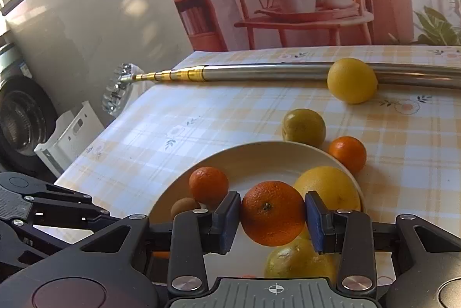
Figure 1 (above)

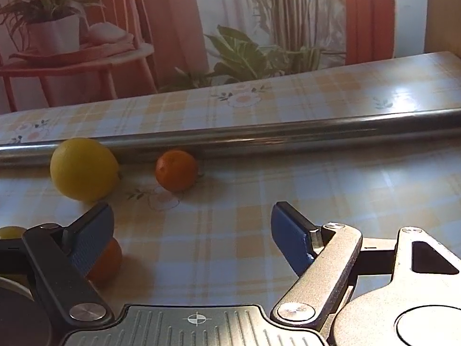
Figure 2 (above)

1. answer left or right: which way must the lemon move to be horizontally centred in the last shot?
right
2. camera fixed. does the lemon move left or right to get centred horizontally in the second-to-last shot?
left
